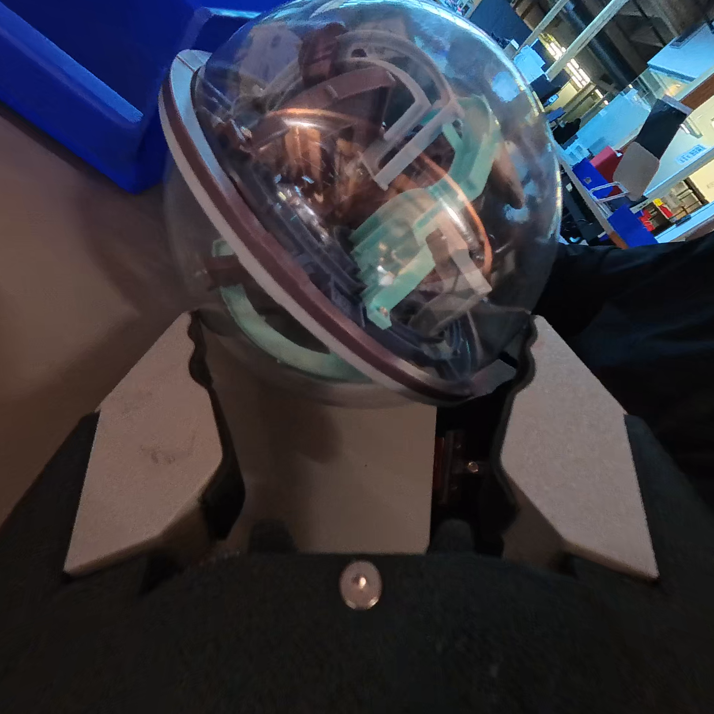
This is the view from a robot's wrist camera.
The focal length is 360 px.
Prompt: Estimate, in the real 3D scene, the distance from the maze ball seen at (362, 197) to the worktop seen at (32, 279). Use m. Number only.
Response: 0.142

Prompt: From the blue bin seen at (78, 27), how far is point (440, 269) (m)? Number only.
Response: 0.315

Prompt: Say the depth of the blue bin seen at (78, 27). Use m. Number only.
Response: 0.229

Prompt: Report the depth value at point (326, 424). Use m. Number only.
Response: 0.195

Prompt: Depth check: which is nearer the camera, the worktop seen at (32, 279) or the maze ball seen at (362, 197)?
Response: maze ball

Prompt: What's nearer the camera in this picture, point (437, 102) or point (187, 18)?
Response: point (437, 102)

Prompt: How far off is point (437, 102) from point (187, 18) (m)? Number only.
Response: 0.370

